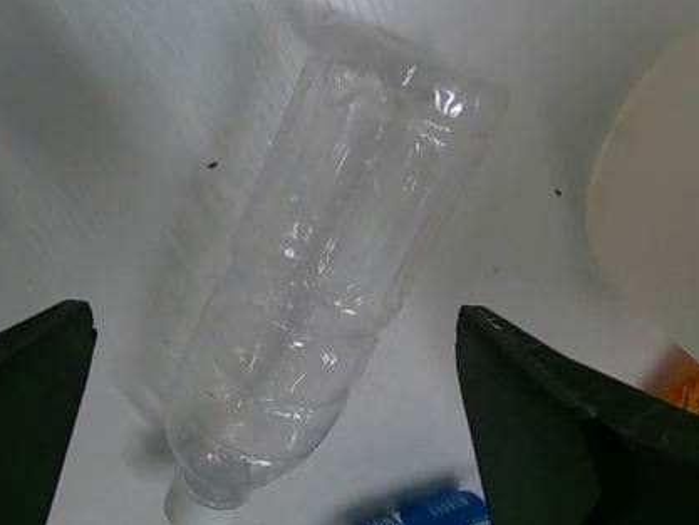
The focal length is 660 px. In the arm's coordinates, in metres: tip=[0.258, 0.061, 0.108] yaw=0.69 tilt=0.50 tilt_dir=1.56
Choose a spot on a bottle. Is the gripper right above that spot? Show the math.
Bottle: at (379, 141)
Spot straight below the gripper: (185, 159)
Gap right in the image ≈ 0.075 m
Gap up in the image ≈ -0.002 m
Image right, in the arm's axes = (cos(yaw), sin(yaw)) = (cos(0.69), sin(0.69)) = (0.771, 0.637)
Image up, in the arm's axes = (-sin(yaw), cos(yaw)) = (-0.637, 0.771)
Move = gap right × image right + gap up × image up = 0.075 × (0.771, 0.637) + (-0.002) × (-0.637, 0.771) = (0.059, 0.046) m
New position = tip + move = (0.258, 0.061) + (0.059, 0.046) = (0.317, 0.107) m
Length of the move = √(0.059² + 0.046²) = 0.075 m
Lined up (within 0.02 m)? 0.075 ≥ 0.02, so no
